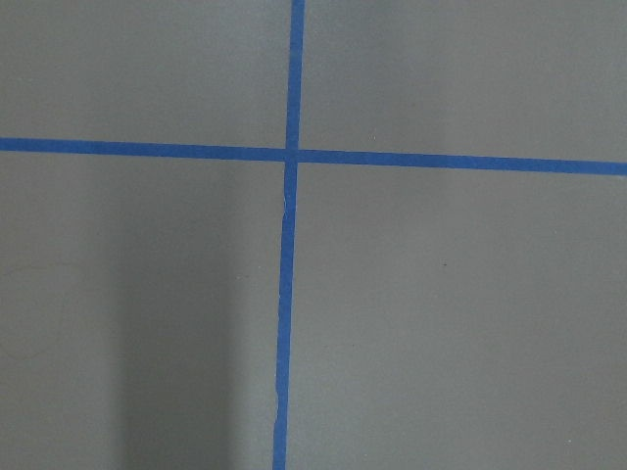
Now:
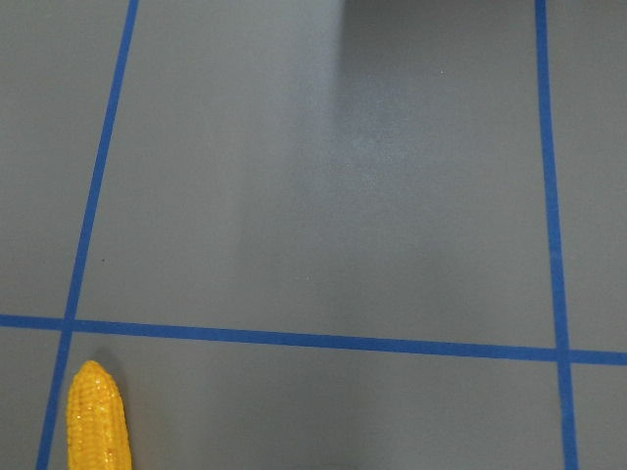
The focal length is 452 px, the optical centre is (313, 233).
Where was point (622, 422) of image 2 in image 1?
[339, 216]
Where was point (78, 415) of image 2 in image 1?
out of view
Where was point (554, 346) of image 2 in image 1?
[284, 146]
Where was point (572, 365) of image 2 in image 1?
[299, 164]
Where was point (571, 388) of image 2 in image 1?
[296, 185]
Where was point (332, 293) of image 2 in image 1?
[59, 93]
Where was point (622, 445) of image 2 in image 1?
[337, 236]
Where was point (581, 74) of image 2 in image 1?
out of view
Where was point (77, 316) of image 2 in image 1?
out of view
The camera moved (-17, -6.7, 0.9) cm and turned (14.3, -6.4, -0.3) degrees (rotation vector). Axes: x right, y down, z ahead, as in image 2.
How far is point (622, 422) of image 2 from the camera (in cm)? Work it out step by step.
Match in image 1: (339, 216)
Lens distortion: small
Corrected for the turn = (339, 216) rotated by (-14.3, 6.4, 0.3) degrees = (391, 331)
Disparity in x = 391 − 622 = -231 px
Pixels from centre = 391 − 313 = 78 px
Depth = (focal length × move right − pixels from centre × move ahead) ÷ disparity = (452 × (-17) − 78 × 0.9) ÷ (-231) = (-7684 − 70.2) ÷ (-231) = -7754.2 ÷ (-231) = 33.6 cm
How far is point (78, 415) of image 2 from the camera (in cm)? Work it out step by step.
Match in image 1: out of view, so can't triangulate
Depth ≈ 32.7 cm
